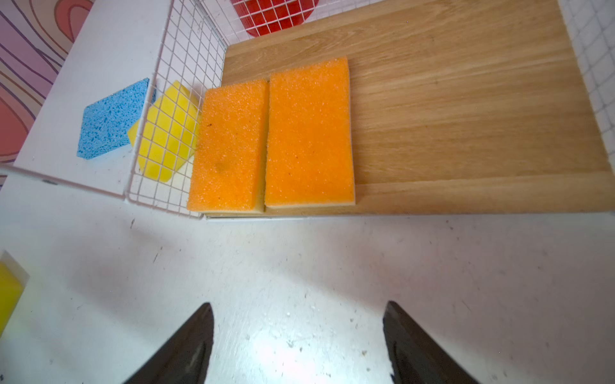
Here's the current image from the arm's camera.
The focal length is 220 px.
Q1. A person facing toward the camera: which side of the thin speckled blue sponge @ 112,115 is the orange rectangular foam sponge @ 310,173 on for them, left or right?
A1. left

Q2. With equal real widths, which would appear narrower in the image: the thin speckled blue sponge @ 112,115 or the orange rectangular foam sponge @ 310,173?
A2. the thin speckled blue sponge

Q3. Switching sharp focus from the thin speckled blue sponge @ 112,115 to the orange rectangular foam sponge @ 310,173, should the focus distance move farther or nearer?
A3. nearer

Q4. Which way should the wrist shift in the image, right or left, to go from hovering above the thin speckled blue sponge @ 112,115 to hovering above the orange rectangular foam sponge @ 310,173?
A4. right

